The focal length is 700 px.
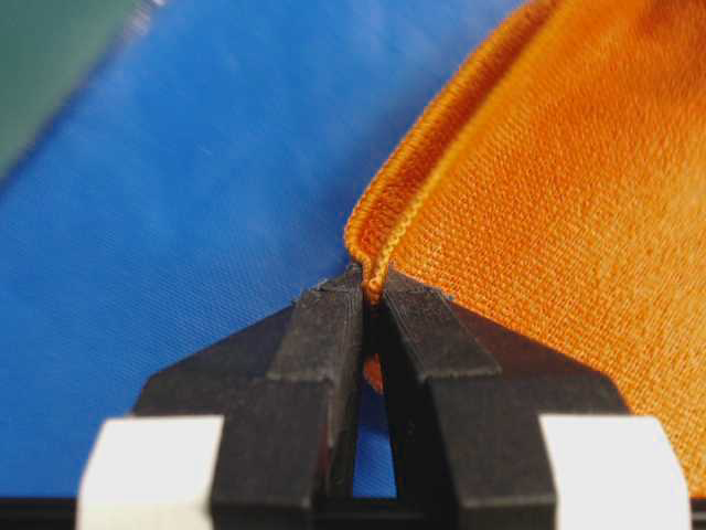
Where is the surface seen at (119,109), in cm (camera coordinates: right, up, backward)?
(-6.5, 4.4, -20.7)

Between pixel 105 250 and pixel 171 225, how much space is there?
0.02 m

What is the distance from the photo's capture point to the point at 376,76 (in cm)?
21.0

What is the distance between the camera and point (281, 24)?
21.7cm

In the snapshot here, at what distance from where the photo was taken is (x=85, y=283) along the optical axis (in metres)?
0.19

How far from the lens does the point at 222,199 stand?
196 millimetres

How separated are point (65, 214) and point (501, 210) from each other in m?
0.12

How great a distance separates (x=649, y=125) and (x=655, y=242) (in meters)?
0.03

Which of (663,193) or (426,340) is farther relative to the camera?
(663,193)

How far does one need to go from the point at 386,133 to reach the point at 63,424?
0.12 meters

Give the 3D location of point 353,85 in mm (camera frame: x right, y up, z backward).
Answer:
(4, 52, -209)

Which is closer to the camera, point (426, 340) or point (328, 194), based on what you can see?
point (426, 340)

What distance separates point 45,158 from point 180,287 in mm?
58

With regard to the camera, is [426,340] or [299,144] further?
[299,144]

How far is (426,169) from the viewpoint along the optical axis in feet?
0.58

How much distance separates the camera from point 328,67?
21.1 centimetres

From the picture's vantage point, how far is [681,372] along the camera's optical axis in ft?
0.58

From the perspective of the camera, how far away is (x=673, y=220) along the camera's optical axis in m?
0.18

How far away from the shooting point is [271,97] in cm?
20.8

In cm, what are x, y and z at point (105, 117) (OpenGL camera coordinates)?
(-6.9, 4.2, -20.6)

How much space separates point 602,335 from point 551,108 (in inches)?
2.41
